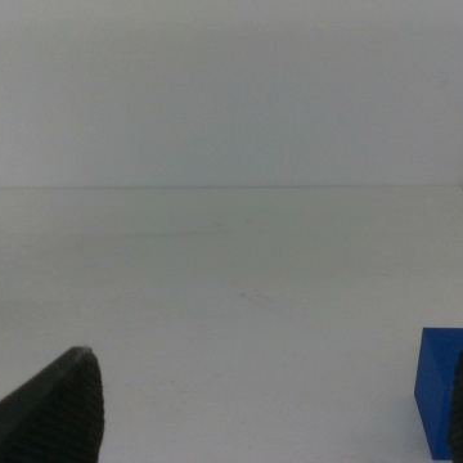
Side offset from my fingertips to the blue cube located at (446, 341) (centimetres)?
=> 10.0 centimetres to the right, roughly.
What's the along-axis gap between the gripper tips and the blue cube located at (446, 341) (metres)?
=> 0.176 metres.
